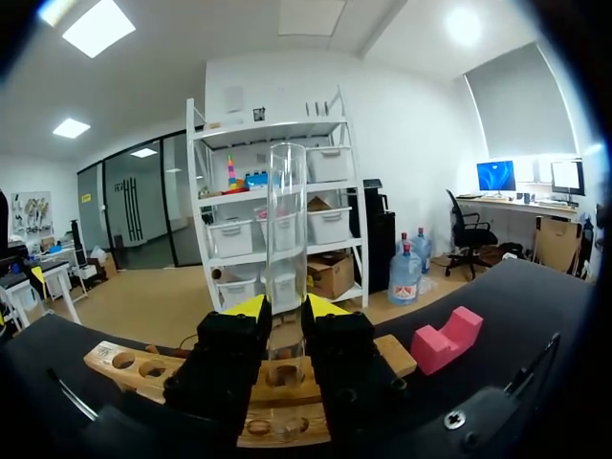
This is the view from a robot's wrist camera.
(1) How far does the camera sit from the spot at pixel (141, 145)? Reply in plain English.
Solution: The spot at pixel (141, 145) appears at a camera distance of 2.62 meters.
(2) How far does the camera sit from the spot at pixel (319, 142)? Reply in plain English.
Solution: The spot at pixel (319, 142) appears at a camera distance of 1.73 meters.
(3) How far does the camera sit from the test tube at (285, 239)? Reply in plain English.
Solution: The test tube at (285, 239) appears at a camera distance of 0.12 meters.
(4) How far does the camera sit from the pink block at (447, 339)? Reply in plain English.
Solution: The pink block at (447, 339) appears at a camera distance of 0.13 meters.
(5) How far does the camera sit from the spot at pixel (337, 147)? Reply in plain English.
Solution: The spot at pixel (337, 147) appears at a camera distance of 1.24 meters.
(6) How far does the camera sit from the rack at (287, 382)? Reply in plain English.
Solution: The rack at (287, 382) appears at a camera distance of 0.08 meters.
(7) What is the true 3D distance from the spot at pixel (292, 127) to the pink block at (447, 339)? Reply in plain English.
Solution: Measured in 3D, the distance from the spot at pixel (292, 127) to the pink block at (447, 339) is 1.49 meters.
(8) From the viewpoint of this shot, is the spot at pixel (163, 153) under 6 meters away? Reply YES or NO.
Solution: YES
